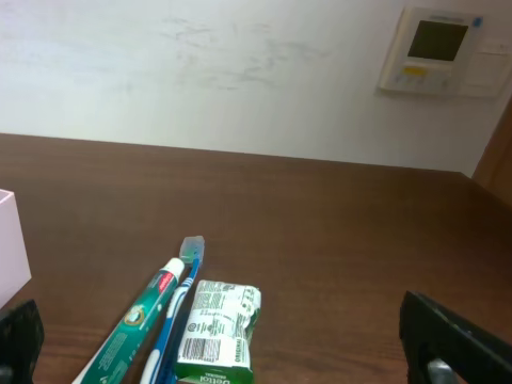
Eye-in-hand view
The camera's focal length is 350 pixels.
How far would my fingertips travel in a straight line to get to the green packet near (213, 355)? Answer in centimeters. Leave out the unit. 16.1
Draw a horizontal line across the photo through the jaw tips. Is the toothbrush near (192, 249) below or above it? Above
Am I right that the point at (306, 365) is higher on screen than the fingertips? No
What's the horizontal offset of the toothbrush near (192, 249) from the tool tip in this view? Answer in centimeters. left: 1.7
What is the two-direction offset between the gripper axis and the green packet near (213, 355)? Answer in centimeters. right: 0.4; down: 12.9
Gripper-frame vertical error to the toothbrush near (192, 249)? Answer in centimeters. down: 13.4
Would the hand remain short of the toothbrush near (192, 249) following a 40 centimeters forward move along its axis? No
